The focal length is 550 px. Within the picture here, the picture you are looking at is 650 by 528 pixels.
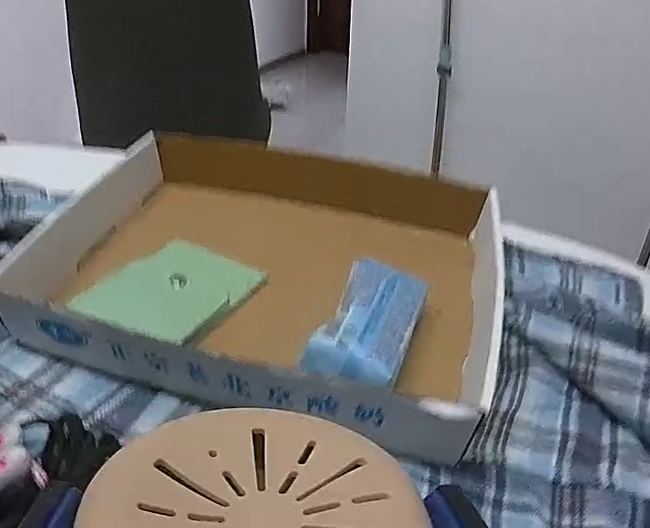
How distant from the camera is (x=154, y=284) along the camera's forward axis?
0.289 m

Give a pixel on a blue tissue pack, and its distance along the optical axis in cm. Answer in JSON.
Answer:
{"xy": [370, 321], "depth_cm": 24.6}

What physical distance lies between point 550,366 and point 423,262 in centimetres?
10.1

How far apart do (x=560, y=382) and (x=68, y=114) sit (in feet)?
7.502

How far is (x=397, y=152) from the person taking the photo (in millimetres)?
1407

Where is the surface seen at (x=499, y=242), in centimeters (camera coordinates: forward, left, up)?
(28.5, -9.4, 1.3)

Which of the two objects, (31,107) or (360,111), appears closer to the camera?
(360,111)

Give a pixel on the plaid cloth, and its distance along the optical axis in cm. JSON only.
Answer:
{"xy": [649, 463], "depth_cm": 22.2}

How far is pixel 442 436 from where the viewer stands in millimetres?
204

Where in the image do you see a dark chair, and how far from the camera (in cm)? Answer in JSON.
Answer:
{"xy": [161, 47], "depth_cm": 96.5}

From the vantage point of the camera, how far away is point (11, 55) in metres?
1.696

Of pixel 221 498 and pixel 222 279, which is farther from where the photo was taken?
pixel 222 279

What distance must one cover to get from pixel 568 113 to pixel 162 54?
2.961 ft

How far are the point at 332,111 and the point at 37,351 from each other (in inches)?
110.80

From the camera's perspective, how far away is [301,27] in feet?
12.875

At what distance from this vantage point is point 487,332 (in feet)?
0.784

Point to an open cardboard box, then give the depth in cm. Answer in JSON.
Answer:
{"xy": [214, 374], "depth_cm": 21.9}

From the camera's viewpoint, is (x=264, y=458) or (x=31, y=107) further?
(x=31, y=107)

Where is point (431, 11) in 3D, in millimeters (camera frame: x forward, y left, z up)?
(1182, -263, 601)

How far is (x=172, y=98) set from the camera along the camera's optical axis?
1047mm

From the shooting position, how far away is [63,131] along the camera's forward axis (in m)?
2.082
